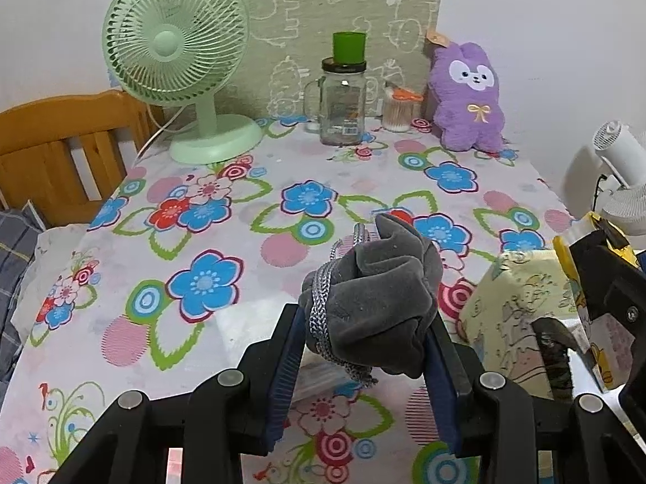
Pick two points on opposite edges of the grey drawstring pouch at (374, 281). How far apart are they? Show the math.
True size ≈ 6.3 cm
Opposite edges: (351, 374), (391, 215)
Size in the image = √((391 - 351)² + (374 - 215)²) = 164 px
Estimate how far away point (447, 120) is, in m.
0.57
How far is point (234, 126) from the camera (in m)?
0.57
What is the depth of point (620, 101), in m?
0.68
